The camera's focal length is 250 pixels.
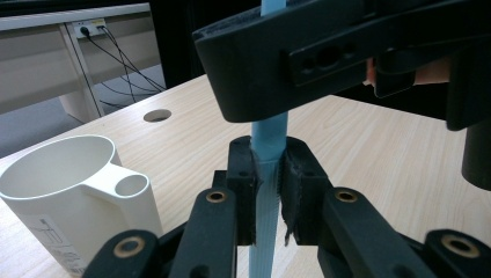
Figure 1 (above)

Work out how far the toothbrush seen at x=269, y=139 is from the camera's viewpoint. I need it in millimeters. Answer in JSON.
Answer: {"answer_mm": 79}
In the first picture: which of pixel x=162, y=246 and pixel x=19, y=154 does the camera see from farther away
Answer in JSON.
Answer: {"answer": "pixel x=19, y=154"}
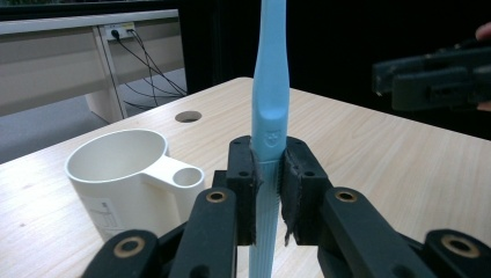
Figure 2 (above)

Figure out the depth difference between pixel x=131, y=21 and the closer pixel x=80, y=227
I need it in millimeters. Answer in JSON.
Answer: {"answer_mm": 1183}
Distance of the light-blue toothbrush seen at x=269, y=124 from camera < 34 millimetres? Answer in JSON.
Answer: {"answer": false}
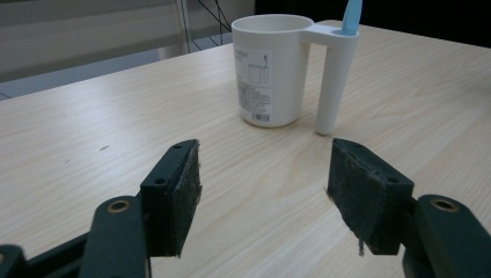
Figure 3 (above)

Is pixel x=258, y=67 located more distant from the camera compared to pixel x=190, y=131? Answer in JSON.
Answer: {"answer": false}
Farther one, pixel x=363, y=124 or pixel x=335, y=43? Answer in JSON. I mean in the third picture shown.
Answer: {"answer": "pixel x=363, y=124"}
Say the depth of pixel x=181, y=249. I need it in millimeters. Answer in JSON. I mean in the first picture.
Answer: {"answer_mm": 51}
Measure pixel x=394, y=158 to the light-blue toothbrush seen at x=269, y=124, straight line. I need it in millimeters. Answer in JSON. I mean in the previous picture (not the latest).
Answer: {"answer_mm": 346}
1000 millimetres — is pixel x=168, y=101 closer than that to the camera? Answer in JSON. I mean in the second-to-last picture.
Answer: {"answer": false}
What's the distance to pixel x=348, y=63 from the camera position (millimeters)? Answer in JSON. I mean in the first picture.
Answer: {"answer_mm": 63}
